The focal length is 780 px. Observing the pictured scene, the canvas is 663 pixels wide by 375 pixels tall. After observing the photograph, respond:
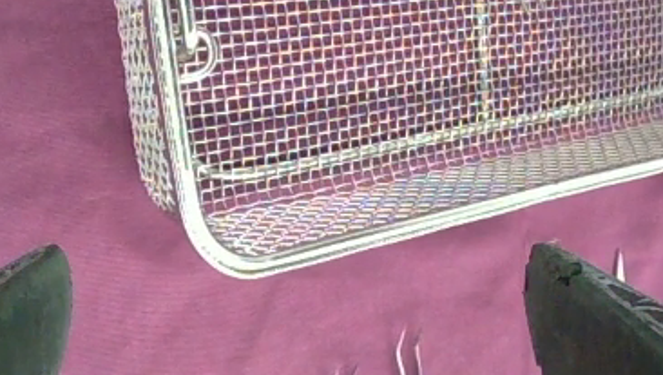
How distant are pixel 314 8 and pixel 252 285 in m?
0.118

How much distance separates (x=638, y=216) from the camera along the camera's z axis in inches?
17.35

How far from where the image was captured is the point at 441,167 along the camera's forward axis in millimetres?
364

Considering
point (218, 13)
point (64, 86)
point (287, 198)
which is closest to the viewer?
point (64, 86)

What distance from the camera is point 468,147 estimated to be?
37.0 centimetres

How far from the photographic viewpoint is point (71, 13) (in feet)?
0.892

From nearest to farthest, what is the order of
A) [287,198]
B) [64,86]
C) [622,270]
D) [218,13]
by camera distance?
1. [64,86]
2. [218,13]
3. [287,198]
4. [622,270]

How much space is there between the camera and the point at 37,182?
10.82 inches

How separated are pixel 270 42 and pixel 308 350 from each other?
5.30 inches

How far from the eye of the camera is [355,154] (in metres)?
0.340

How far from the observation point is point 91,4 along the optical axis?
0.902 feet

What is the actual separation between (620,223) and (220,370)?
0.788 feet

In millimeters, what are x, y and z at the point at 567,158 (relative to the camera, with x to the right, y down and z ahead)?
(110, -14, 369)

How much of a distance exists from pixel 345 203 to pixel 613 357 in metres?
0.209

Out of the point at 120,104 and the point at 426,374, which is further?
the point at 426,374

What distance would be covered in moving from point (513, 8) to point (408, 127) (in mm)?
82

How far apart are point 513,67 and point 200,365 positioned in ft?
0.663

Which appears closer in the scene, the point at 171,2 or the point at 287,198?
the point at 171,2

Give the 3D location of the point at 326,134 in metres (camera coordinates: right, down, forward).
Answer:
(-0.002, -0.023, 0.331)

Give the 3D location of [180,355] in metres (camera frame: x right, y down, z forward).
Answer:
(-0.061, 0.068, 0.314)

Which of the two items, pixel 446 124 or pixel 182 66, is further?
pixel 446 124

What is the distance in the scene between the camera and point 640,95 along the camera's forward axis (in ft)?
1.394

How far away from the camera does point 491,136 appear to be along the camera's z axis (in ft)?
1.236
